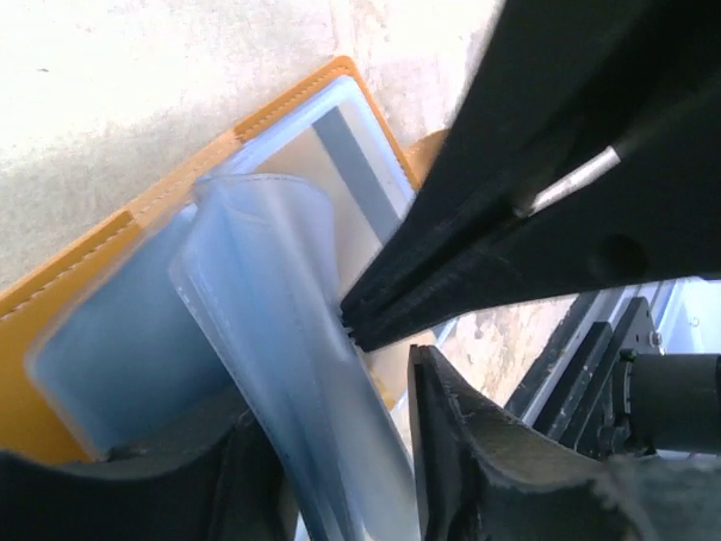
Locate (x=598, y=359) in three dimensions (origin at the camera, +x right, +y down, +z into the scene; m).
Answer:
(0.161, 0.060, 0.340)

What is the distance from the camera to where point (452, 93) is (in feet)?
0.78

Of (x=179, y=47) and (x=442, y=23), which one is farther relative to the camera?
(x=442, y=23)

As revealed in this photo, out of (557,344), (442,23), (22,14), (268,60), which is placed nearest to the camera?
(22,14)

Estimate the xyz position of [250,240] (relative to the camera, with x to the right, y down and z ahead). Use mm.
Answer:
(-19, -5, 92)

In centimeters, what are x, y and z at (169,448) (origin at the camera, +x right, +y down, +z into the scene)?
(-2.7, 2.6, 7.5)

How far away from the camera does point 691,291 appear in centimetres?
56.6

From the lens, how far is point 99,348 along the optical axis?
10.2 cm

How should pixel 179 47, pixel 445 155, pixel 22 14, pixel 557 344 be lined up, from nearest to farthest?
pixel 445 155 → pixel 22 14 → pixel 179 47 → pixel 557 344

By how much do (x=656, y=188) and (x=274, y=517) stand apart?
82mm

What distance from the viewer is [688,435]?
305mm

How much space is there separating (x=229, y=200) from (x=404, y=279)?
40mm

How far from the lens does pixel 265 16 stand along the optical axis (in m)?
0.16

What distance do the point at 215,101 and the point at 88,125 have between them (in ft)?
0.12

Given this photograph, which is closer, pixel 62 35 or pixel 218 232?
pixel 218 232

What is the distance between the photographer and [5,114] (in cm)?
10.8

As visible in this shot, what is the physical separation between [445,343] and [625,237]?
0.494ft

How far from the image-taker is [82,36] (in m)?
0.12

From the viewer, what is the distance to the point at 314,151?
14.4cm

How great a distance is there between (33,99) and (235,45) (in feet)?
0.19

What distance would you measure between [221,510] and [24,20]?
0.11 metres

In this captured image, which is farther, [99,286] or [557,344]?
[557,344]

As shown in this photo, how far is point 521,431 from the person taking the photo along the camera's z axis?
0.08 meters
